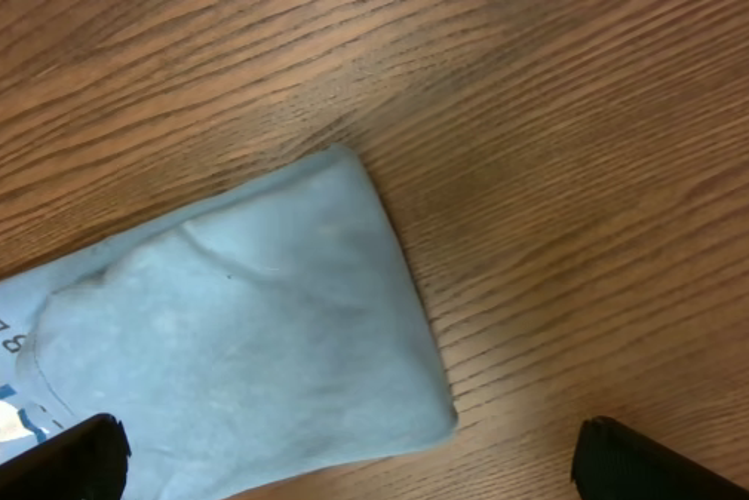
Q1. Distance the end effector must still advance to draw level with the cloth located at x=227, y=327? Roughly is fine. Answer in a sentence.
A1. Projected onto the approach axis, the distance from the fingertips to the cloth located at x=227, y=327 comes to 4 inches.

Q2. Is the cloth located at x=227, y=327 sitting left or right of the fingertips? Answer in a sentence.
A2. In the photo, the cloth located at x=227, y=327 is found to the left of the gripper.

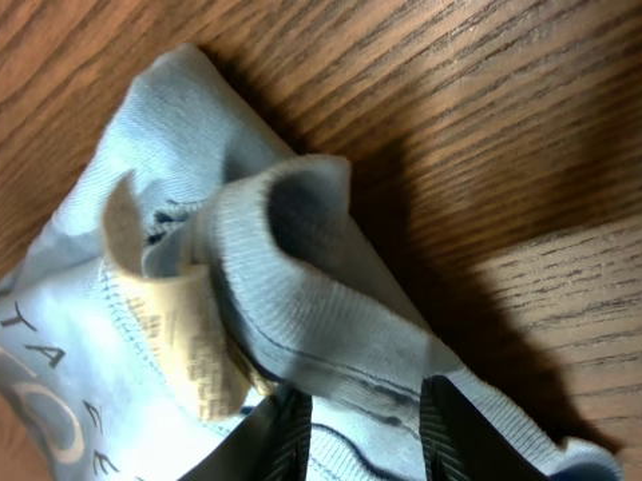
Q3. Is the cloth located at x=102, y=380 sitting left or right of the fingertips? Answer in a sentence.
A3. In the photo, the cloth is found to the left of the gripper.

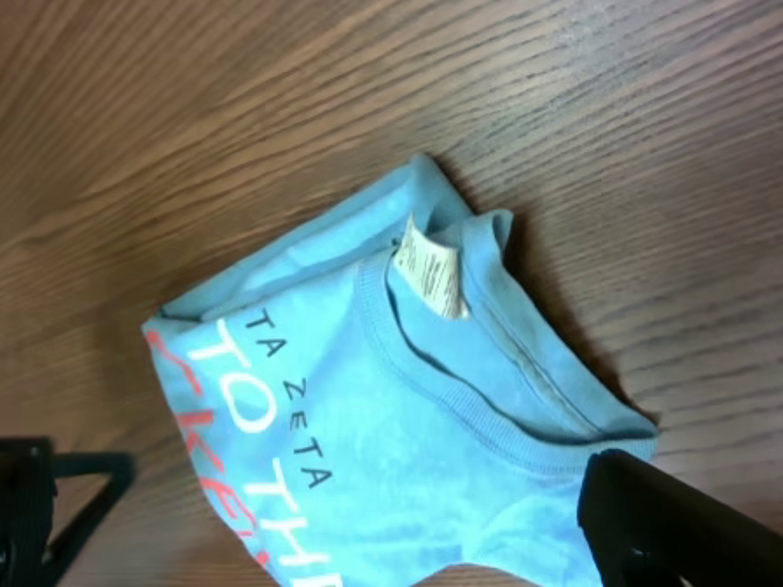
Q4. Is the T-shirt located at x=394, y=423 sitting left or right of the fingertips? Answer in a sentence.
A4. In the photo, the T-shirt located at x=394, y=423 is found to the right of the gripper.

